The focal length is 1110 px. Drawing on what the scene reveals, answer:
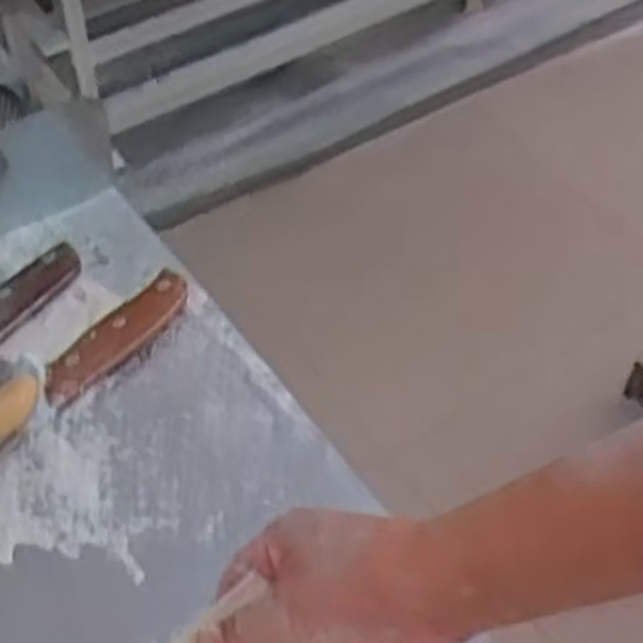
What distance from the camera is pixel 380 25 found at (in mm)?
2278

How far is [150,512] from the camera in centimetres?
64.0

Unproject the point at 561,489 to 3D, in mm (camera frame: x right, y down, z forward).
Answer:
(101, 71, 465)

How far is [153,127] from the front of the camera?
6.959 ft

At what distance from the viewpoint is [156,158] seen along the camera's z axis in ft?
6.941

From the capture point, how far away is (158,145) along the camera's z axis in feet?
6.992

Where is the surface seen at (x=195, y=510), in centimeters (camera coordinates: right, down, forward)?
(-7.4, 11.1, 64.2)

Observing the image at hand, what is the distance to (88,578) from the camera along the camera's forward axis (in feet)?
2.004

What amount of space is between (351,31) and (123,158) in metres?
0.546

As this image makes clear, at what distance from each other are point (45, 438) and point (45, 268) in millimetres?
129

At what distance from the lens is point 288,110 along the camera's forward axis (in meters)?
2.242

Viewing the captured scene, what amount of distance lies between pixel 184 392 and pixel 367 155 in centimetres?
158.2

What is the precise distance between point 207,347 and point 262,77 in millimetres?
1566

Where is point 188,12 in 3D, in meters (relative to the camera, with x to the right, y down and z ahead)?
(-0.242, -0.559, 2.045)

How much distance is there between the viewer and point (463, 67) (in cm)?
227.4

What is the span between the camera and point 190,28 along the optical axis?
207.2 cm

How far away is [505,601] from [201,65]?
5.835ft

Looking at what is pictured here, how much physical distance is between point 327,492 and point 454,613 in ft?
0.570
